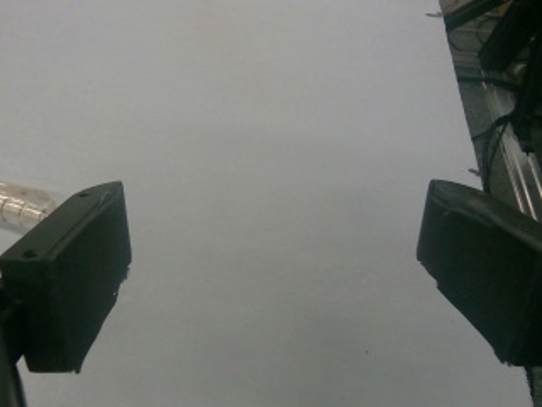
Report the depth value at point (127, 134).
17cm
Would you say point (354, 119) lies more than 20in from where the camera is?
Nope
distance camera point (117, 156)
16cm
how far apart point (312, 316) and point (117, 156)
11cm
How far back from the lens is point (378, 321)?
14cm
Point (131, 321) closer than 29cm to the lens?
Yep
